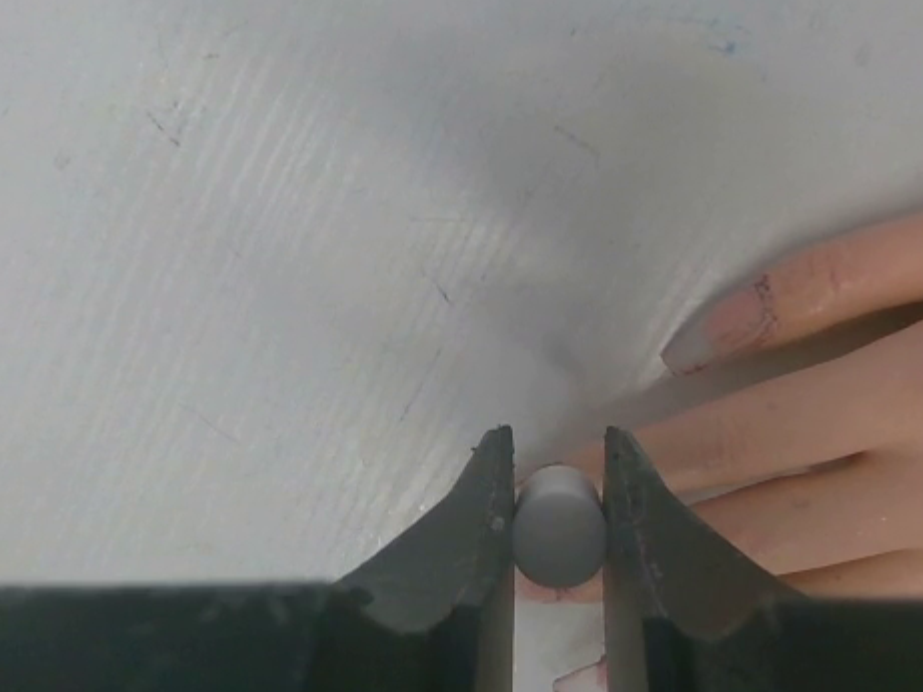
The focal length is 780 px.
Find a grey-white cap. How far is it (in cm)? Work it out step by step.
Pixel: (561, 533)
Edges: (559, 467), (559, 587)
Span in pixels = 587 - 467 = 120 px
Physical span ≈ 1.9 cm
Distance = focal length · physical span / span in pixels = 780 · 1.9 / 120 = 12.3 cm
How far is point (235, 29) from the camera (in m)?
0.160
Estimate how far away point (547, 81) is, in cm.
16.2
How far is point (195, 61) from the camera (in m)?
0.161
